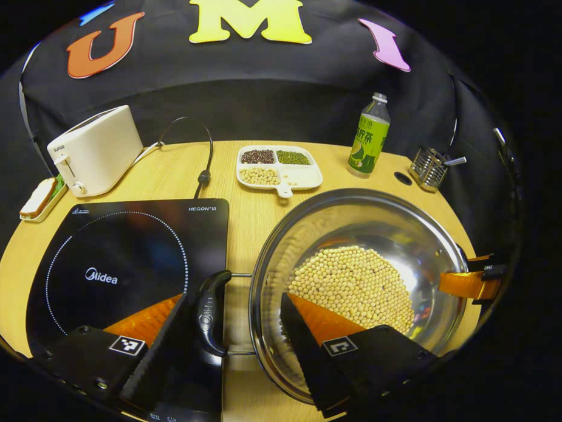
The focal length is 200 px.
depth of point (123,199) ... 28.2 centimetres.
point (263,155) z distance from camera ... 41.5 centimetres.
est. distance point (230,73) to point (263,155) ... 30.8 centimetres.
